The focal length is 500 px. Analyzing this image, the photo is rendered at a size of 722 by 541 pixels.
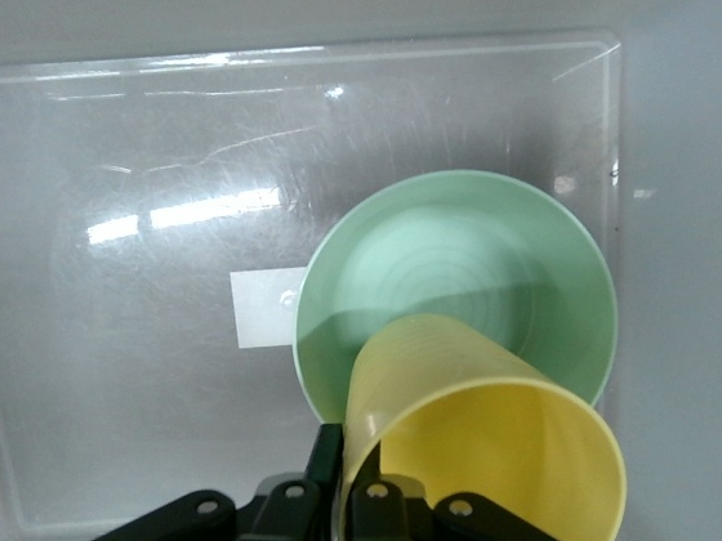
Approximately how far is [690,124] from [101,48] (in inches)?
8.92

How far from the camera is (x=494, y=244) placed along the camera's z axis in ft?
0.740

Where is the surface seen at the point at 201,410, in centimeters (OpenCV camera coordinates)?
(-7.6, 6.7, 24.0)

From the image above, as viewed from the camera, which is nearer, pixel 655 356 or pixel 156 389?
pixel 655 356

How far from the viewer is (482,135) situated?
220mm

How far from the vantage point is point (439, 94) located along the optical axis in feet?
0.713

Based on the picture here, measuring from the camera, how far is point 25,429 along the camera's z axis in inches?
9.53

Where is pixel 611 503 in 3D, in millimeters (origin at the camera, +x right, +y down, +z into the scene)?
(69, 64, 131)

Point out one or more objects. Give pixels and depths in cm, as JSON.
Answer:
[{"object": "cup", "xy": [491, 448], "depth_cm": 19.3}, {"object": "bowl", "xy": [464, 267], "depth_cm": 22.9}, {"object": "white label", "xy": [266, 308], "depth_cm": 23.3}]

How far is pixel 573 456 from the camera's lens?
0.151 metres

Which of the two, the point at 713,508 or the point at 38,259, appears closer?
the point at 713,508

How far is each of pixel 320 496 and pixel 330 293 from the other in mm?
113

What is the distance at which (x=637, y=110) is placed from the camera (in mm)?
206

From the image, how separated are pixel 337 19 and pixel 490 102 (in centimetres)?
7.4

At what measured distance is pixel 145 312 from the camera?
23.3 cm

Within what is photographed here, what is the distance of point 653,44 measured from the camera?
191 millimetres

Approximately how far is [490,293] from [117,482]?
0.204 m

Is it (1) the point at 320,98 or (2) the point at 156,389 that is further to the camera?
(2) the point at 156,389
